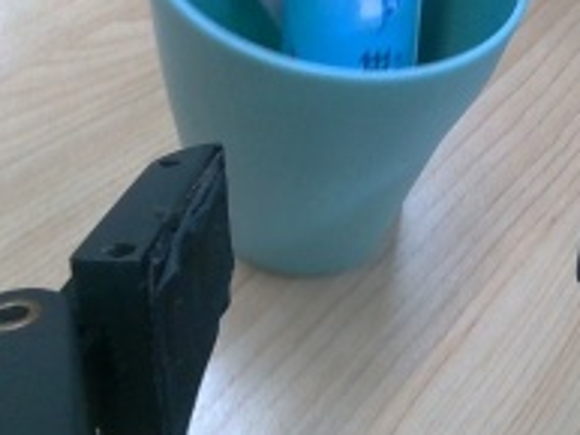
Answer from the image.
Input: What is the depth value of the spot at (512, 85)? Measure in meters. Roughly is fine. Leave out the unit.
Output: 0.26
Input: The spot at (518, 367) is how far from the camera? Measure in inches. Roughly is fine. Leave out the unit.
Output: 8
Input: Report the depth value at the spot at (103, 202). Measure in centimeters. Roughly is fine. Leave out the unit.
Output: 22
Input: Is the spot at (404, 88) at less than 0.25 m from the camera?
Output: yes
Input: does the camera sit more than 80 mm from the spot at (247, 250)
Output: yes
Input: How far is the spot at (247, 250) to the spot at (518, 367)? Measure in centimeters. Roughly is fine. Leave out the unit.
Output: 9
